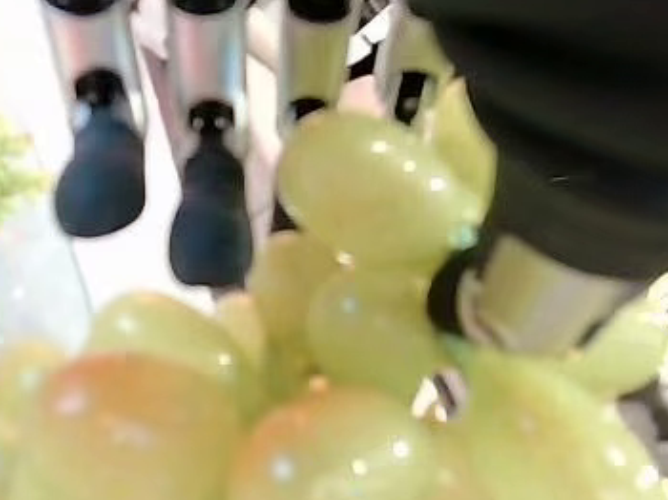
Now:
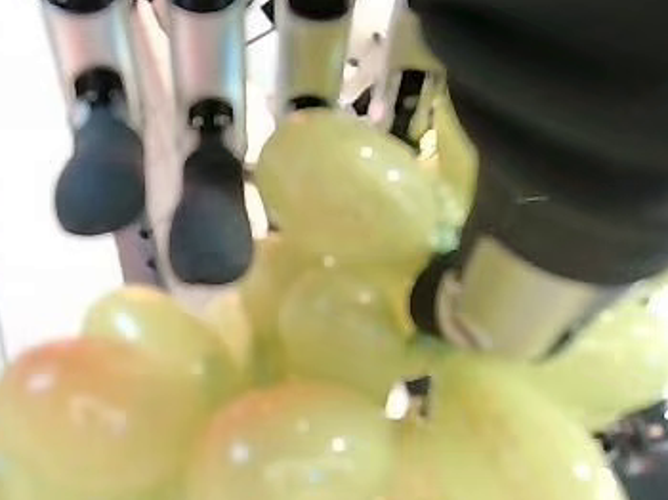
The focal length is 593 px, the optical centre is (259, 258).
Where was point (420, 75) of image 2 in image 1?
on the gripper
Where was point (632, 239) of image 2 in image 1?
on the gripper
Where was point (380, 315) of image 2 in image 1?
moved
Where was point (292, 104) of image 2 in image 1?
on the gripper
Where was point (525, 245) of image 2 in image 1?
on the gripper
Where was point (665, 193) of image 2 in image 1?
on the gripper
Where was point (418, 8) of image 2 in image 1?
on the gripper
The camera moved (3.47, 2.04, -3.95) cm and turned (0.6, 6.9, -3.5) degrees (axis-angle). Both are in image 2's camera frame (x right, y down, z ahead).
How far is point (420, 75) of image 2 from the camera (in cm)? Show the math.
In image 1: it moves with the camera, so can't triangulate
Depth ≈ 11.1 cm
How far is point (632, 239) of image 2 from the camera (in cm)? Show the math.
In image 1: it moves with the camera, so can't triangulate
Depth ≈ 6.4 cm
